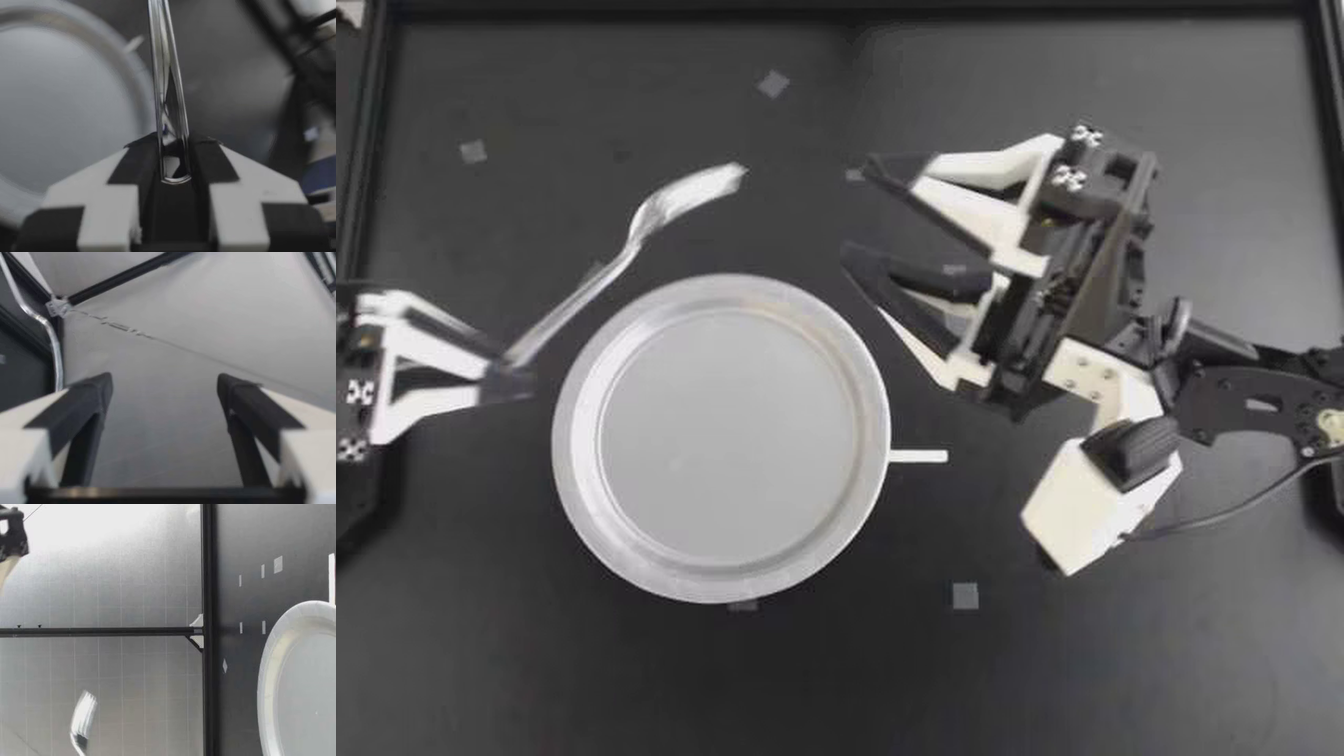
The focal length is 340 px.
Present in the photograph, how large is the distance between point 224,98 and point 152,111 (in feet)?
0.59

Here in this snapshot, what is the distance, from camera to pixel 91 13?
412mm

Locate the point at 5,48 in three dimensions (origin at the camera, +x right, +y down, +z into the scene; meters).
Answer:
(-0.168, -0.073, 0.324)

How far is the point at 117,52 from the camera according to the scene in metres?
0.41

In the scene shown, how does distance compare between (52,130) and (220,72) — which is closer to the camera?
(52,130)

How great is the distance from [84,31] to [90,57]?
0.102ft

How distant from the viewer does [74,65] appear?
0.37 metres

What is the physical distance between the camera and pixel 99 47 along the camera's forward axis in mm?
397

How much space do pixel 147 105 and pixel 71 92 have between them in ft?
0.31

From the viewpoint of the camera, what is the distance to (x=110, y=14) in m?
0.43

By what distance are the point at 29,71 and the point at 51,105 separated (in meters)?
0.04

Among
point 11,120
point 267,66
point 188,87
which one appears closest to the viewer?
point 11,120

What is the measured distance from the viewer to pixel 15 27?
335 millimetres

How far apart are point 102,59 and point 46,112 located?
10.0 cm

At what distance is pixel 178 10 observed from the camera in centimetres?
54.5

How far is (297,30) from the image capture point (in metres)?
0.85

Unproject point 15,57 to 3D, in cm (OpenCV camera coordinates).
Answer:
(-16.0, -6.6, 32.9)

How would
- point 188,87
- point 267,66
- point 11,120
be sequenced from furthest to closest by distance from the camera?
1. point 267,66
2. point 188,87
3. point 11,120

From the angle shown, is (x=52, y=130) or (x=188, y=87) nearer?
(x=52, y=130)

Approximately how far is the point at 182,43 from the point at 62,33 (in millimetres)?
201

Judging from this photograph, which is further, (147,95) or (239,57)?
(239,57)

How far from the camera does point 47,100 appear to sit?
1.117 feet

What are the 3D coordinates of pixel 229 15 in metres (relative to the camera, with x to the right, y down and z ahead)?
(0.097, -0.209, 0.643)
